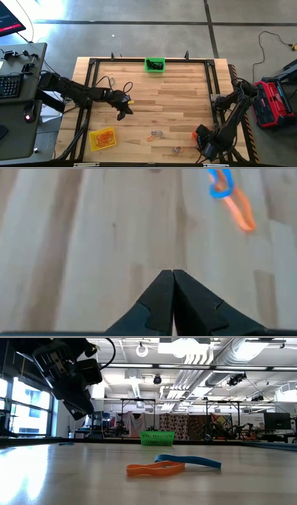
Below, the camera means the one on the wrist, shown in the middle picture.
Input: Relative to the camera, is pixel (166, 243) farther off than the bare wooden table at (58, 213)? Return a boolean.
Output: True
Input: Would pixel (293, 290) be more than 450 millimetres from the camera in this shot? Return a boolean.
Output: False
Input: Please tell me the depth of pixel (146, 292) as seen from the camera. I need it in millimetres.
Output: 82
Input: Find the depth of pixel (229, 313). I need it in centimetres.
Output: 6.8
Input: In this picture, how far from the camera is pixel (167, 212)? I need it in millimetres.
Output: 223
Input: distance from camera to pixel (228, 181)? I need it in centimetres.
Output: 26.7
